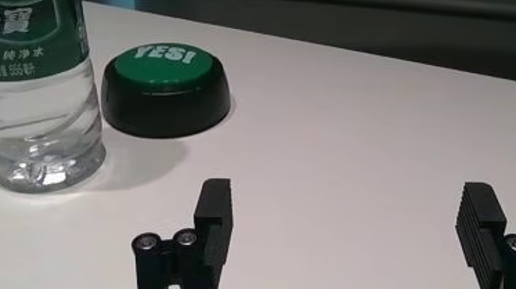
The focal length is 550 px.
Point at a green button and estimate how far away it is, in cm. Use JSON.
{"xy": [163, 67], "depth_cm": 34.4}
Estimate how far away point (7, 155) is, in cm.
27.4
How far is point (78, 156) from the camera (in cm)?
29.0
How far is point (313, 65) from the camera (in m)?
0.441
